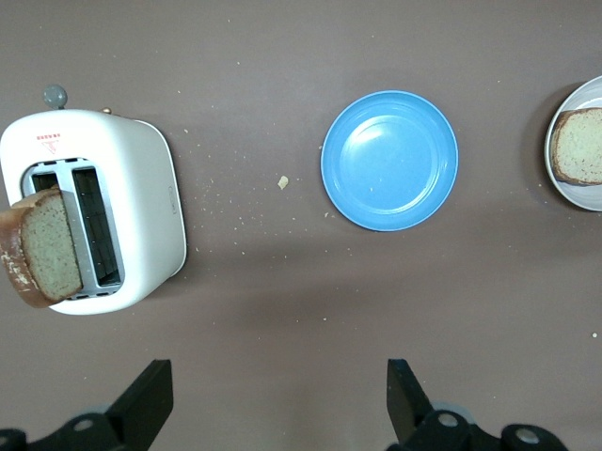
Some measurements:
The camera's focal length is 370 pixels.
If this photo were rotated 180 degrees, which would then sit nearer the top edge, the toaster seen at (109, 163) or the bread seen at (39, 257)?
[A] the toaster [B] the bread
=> [B]
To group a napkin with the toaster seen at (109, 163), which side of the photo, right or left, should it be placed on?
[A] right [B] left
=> [B]
